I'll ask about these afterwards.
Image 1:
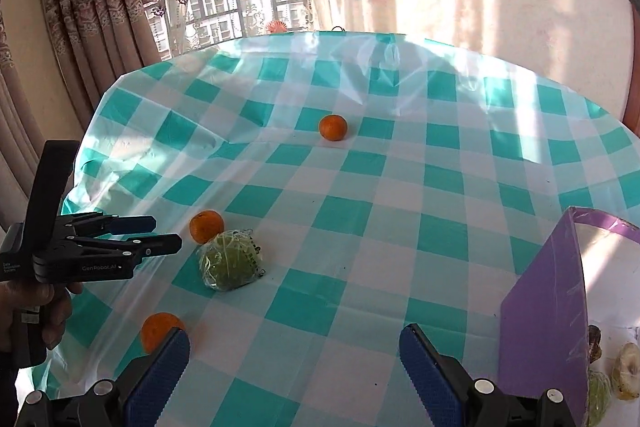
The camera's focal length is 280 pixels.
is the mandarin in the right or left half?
Left
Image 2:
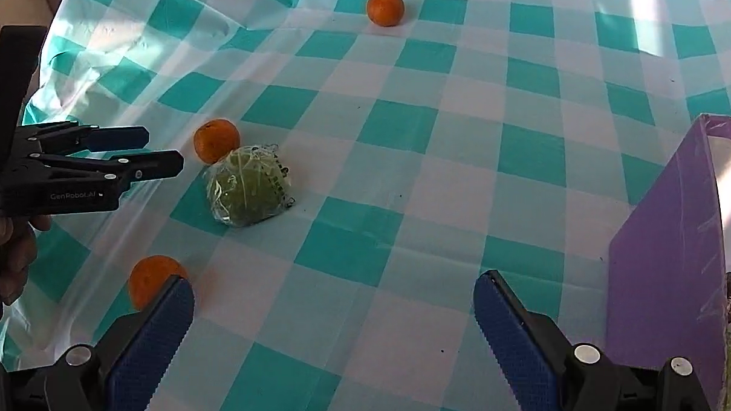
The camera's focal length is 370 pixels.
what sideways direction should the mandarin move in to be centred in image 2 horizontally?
Right
